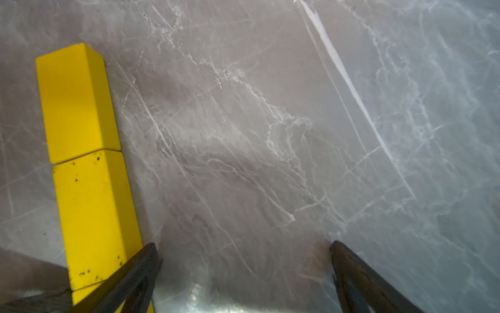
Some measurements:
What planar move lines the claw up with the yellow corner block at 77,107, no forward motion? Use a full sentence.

Before approaching the yellow corner block at 77,107, the arm must first move 0.095 meters left and 0.065 meters up.

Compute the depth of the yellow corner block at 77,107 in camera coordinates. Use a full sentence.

The camera depth at the yellow corner block at 77,107 is 0.099 meters.

